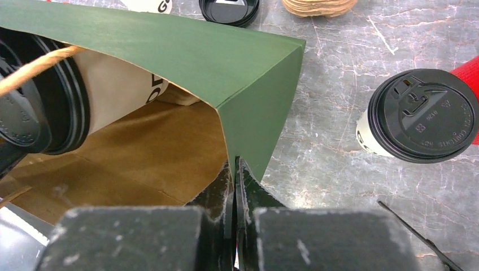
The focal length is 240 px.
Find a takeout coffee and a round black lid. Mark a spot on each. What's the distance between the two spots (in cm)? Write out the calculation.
Takeout coffee: pixel (95, 87), depth ≈ 15.3 cm
Round black lid: pixel (423, 104), depth ≈ 21.8 cm
Gap in the image plane ≈ 25.7 cm
Depth gap = 21.8 - 15.3 = 6.5 cm
Total distance = √(gap in the image plane² + depth gap²) = √(25.7² + 6.5²) = 26.5 cm
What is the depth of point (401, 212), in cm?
31.3
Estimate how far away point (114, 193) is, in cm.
19.2
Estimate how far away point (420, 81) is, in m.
0.218
